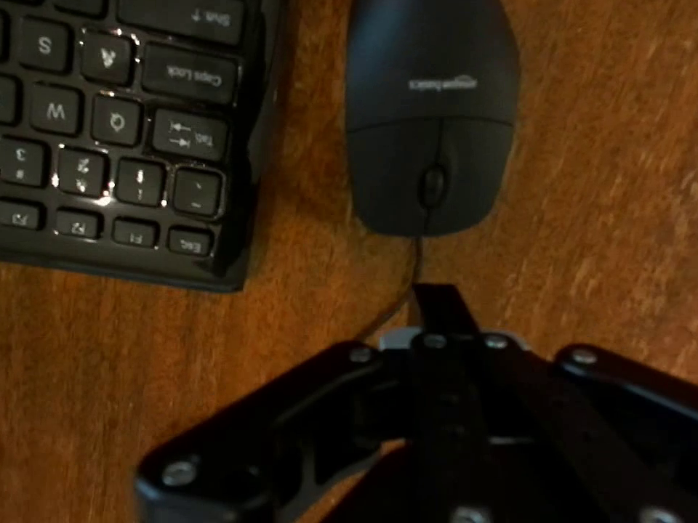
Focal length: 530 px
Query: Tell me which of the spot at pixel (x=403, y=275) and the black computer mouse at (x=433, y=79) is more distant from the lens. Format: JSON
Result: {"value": "spot at pixel (x=403, y=275)"}
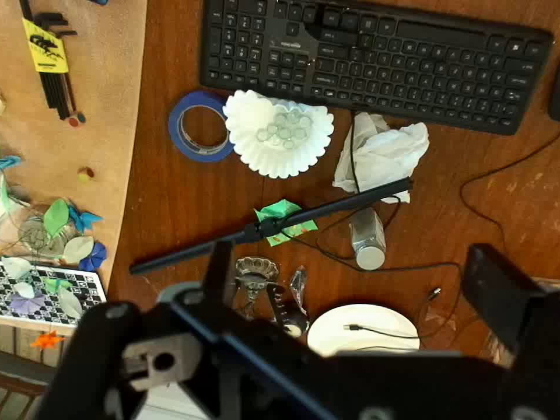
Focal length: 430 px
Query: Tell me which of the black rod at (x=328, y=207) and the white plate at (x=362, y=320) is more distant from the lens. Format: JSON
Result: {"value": "white plate"}
